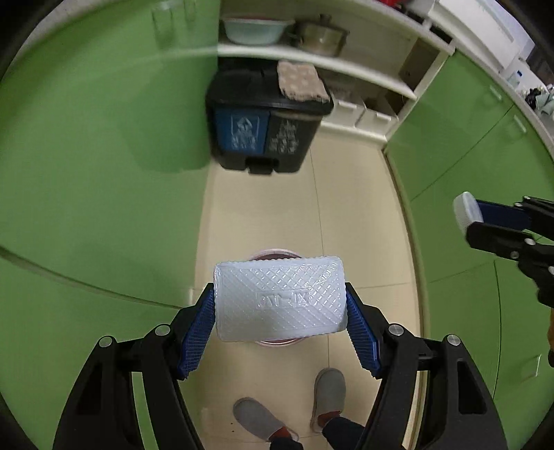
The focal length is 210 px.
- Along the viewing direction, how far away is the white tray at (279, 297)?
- 4.0 in
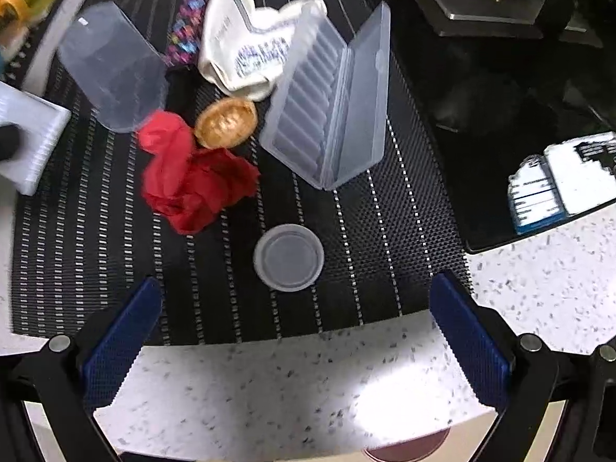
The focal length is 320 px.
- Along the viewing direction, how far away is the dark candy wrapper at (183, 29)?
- 7.8 in
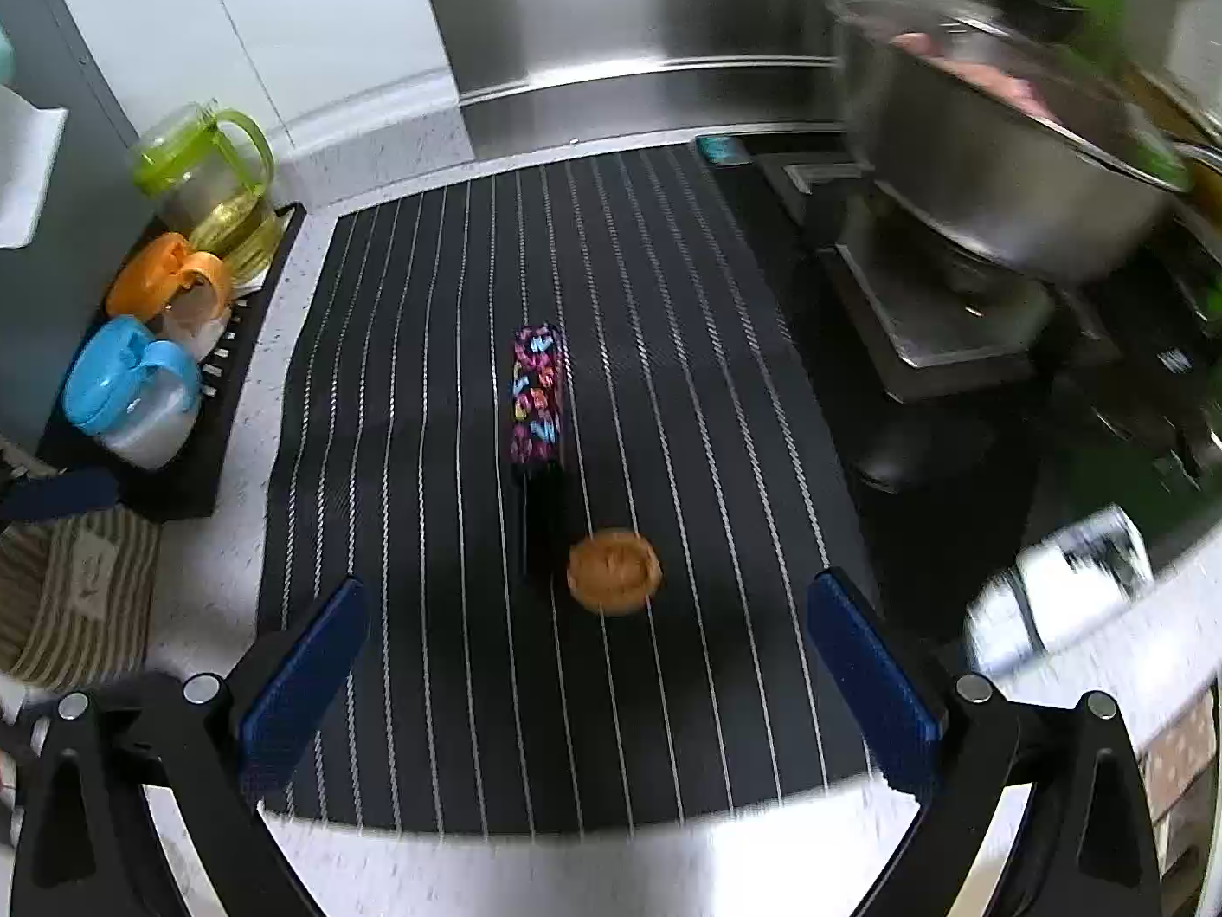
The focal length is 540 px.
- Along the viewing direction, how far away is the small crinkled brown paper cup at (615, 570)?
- 8.3 in
